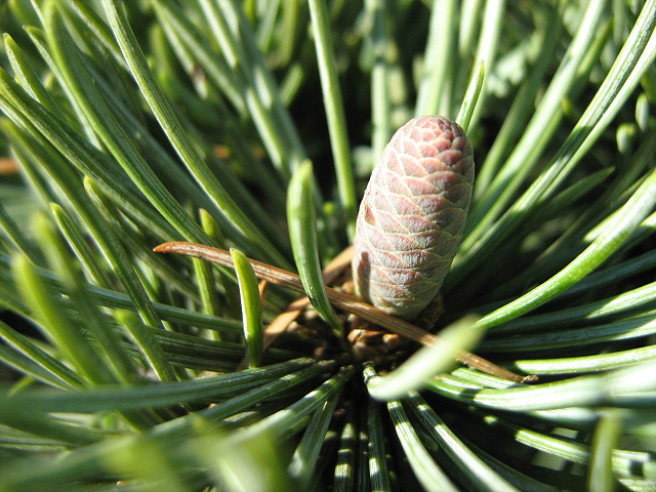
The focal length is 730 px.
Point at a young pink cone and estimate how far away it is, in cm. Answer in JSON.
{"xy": [412, 216], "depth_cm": 4.4}
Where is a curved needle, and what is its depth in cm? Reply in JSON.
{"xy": [340, 302], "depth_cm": 4.9}
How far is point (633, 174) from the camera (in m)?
0.053
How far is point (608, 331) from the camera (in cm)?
4.7
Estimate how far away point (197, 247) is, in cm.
4.7
